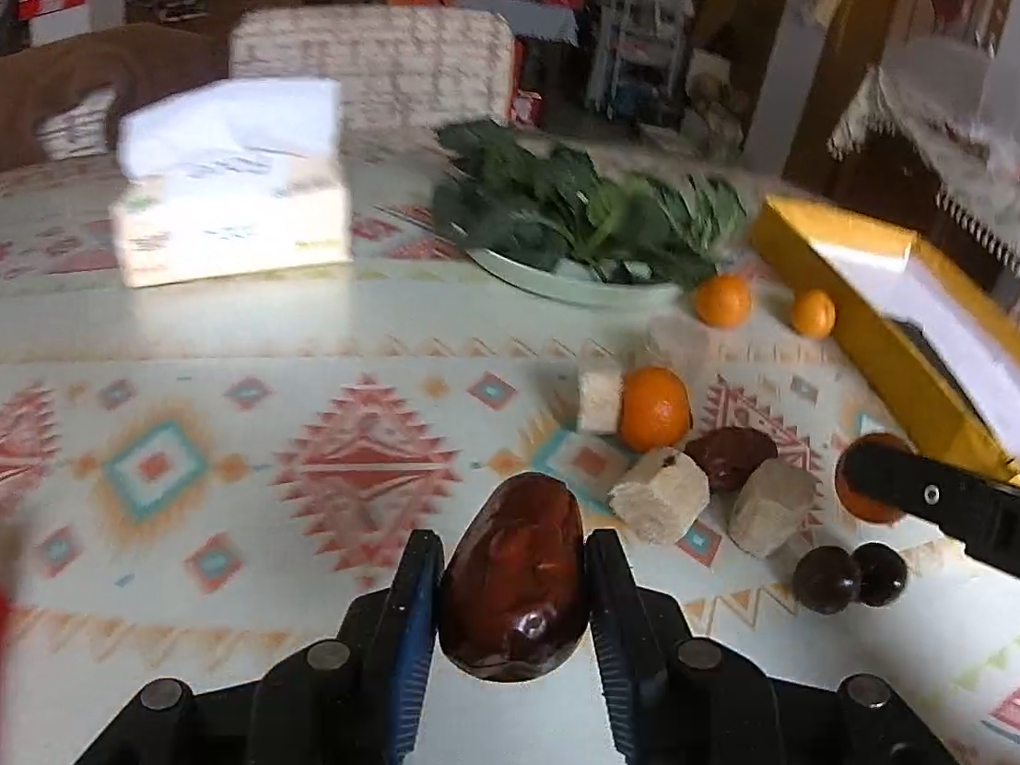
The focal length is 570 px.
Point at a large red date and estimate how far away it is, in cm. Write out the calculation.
Pixel: (513, 581)
Endpoints: (444, 577), (584, 577)
Apparent size = 584 - 444 = 140 px
Physical size ≈ 2.6 cm
Depth = focal length × physical size / apparent size = 570 × 2.6 / 140 = 10.6 cm
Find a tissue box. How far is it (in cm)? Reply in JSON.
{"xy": [229, 202], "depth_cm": 26.7}
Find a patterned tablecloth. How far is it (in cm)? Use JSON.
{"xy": [165, 460], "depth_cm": 20.1}
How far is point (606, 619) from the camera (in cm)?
9.0
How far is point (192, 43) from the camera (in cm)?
57.7
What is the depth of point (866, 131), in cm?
136.5
